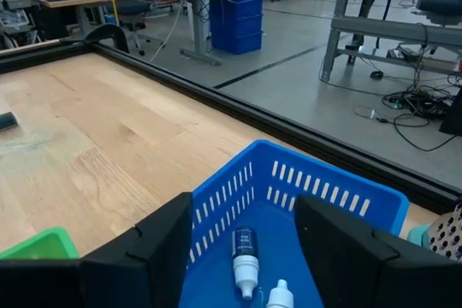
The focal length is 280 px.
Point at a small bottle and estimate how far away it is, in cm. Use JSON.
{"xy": [244, 236], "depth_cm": 19.7}
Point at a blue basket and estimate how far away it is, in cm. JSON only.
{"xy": [230, 28], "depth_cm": 303.5}
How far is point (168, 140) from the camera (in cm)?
33.3
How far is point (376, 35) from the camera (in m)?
2.102
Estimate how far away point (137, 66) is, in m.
0.524
